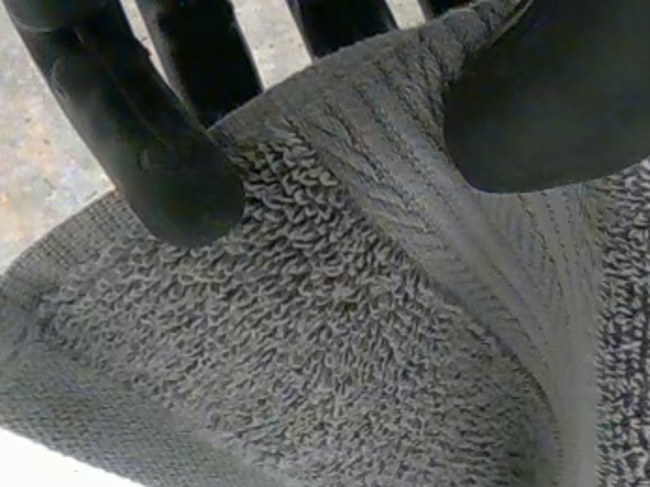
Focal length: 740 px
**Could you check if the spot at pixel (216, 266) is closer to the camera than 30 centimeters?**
yep

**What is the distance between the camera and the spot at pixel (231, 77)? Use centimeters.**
roughly 14.3 centimeters

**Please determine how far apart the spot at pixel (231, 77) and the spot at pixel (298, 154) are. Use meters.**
roughly 0.032 meters

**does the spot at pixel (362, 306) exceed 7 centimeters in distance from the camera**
yep

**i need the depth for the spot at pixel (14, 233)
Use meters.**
roughly 0.611 meters

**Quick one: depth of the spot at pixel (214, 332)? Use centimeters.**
roughly 13.5 centimeters

